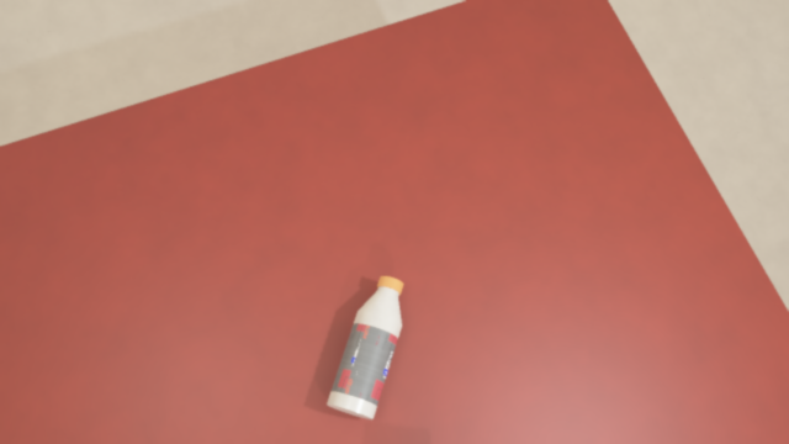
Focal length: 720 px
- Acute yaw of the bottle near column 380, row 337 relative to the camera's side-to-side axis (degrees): 73
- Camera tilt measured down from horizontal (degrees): 70
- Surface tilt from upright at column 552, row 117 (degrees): 90
